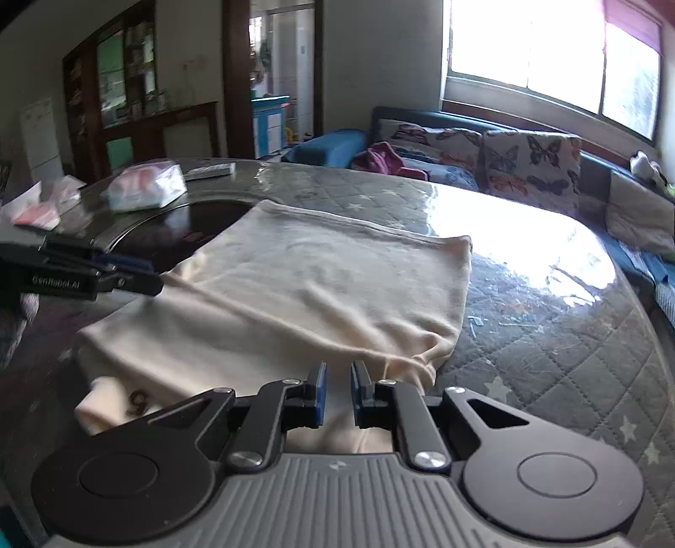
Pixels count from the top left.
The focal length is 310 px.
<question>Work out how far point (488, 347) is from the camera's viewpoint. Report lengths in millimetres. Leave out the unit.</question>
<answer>227</answer>
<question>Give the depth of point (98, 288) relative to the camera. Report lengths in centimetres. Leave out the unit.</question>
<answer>15.9</answer>
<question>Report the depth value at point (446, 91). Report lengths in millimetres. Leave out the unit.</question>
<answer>1989</answer>
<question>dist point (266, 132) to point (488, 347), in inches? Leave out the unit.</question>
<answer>130.3</answer>
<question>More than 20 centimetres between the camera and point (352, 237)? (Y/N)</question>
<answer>Y.</answer>
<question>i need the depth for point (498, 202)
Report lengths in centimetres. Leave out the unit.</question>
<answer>48.5</answer>
